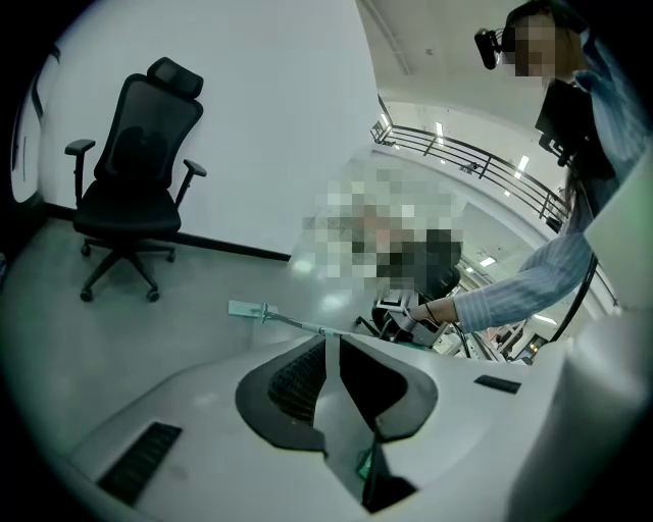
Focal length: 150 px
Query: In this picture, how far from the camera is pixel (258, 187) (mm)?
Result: About 1178 mm.
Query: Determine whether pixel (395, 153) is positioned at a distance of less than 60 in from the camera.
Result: Nope.
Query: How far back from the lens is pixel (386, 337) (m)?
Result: About 0.31 m.
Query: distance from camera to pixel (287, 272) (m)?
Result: About 1.76 m.
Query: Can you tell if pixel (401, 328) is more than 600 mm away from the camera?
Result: Nope.
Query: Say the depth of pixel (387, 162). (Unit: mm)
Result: About 3297 mm.
